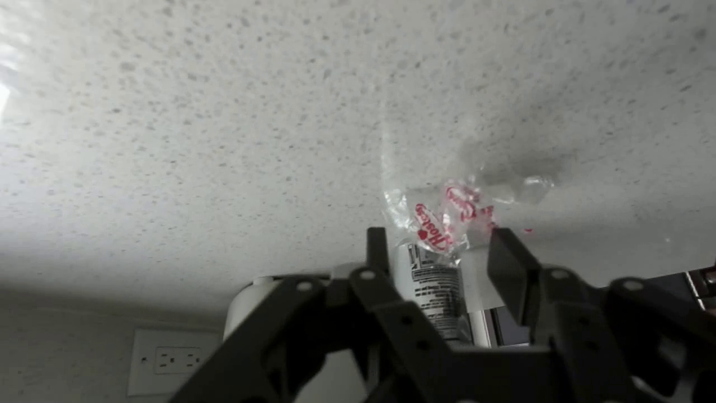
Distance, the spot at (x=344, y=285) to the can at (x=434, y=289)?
8.2 inches

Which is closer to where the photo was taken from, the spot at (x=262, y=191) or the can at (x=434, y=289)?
the spot at (x=262, y=191)

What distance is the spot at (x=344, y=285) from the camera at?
5.0 inches

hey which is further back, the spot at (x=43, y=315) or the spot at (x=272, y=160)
the spot at (x=43, y=315)

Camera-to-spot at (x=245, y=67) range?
6.3 inches

